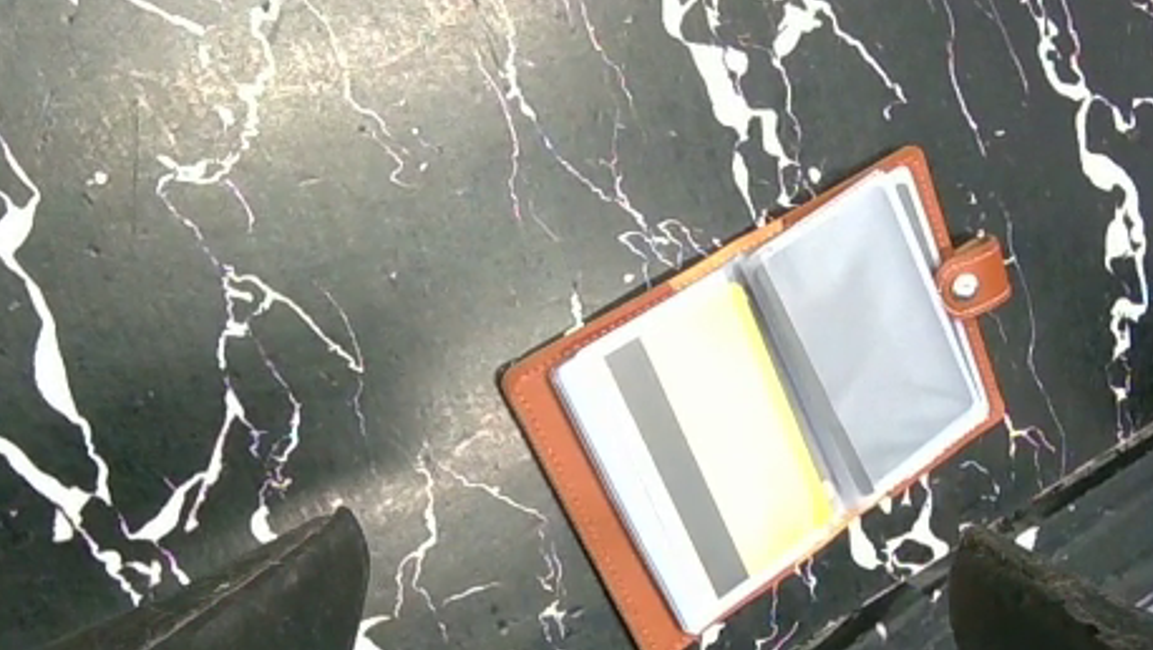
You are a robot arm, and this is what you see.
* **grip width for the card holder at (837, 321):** 9.9 centimeters
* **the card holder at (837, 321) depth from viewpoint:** 30.9 centimeters
